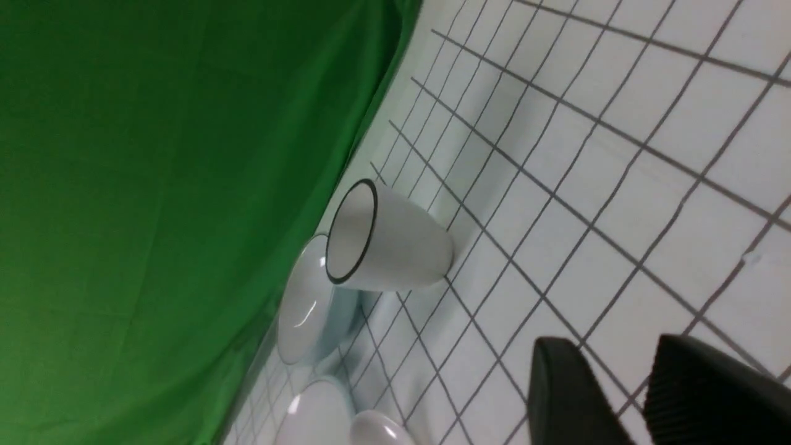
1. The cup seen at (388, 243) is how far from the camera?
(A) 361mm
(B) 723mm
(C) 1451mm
(A)
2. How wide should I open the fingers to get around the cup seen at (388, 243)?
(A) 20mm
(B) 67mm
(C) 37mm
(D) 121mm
(B)
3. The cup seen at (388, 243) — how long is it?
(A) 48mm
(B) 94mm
(B)
